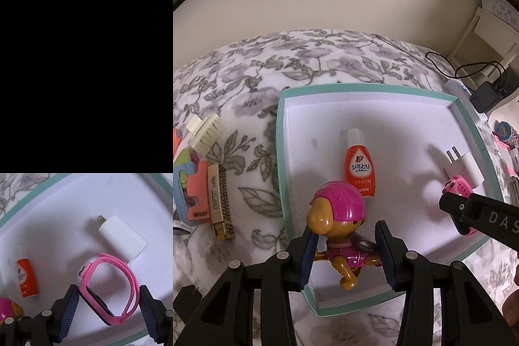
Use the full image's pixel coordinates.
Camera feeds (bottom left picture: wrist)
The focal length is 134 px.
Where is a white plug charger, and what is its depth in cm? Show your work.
Location: (123, 236)
Opposite edges: (109, 245), (129, 225)
Apparent span = sqrt((129 - 109)**2 + (245 - 225)**2) = 28 px
Physical span ~ 2.6 cm
Depth = focal length * physical span / apparent span = 134 * 2.6 / 28 = 12.4 cm
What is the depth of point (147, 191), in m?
0.17
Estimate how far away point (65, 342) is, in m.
0.15
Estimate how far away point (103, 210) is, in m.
0.17
